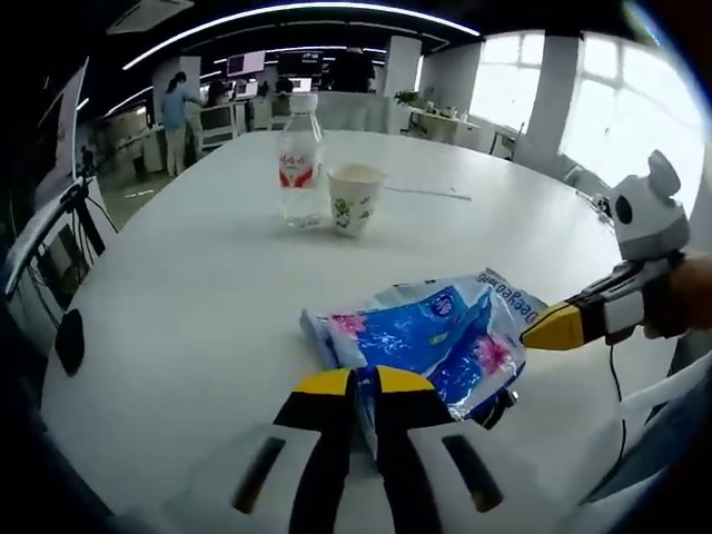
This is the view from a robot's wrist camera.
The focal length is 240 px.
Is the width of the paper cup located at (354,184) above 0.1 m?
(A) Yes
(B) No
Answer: B
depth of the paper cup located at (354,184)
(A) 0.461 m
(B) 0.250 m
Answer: B
